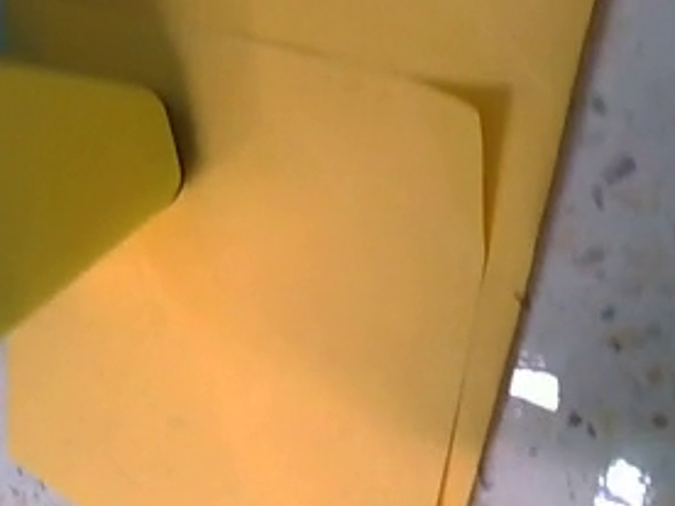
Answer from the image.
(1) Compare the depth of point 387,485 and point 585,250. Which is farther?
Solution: point 387,485
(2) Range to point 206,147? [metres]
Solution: about 0.132 m
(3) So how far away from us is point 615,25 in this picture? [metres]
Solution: about 0.095 m
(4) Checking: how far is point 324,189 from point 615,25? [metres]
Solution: about 0.041 m
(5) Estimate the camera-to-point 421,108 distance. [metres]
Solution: about 0.110 m
